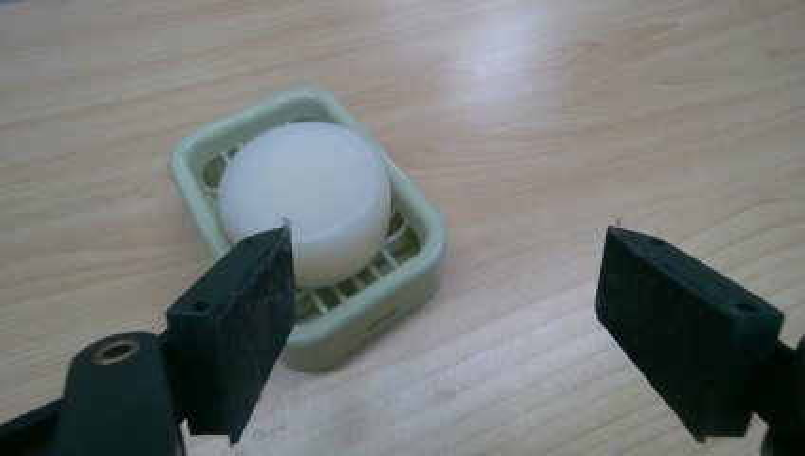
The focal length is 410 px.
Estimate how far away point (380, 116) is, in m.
0.246
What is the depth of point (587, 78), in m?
0.268
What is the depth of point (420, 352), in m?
0.174
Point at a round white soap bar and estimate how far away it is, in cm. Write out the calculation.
Position in the image: (306, 200)
Edge pixels: (240, 150), (383, 247)
Apparent span = sqrt((383 - 240)^2 + (247 - 150)^2) = 173 px
Physical span ≈ 6.7 cm
Depth = focal length * physical span / apparent span = 410 * 6.7 / 173 = 15.9 cm
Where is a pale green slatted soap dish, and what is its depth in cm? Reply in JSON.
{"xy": [424, 257], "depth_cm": 16.1}
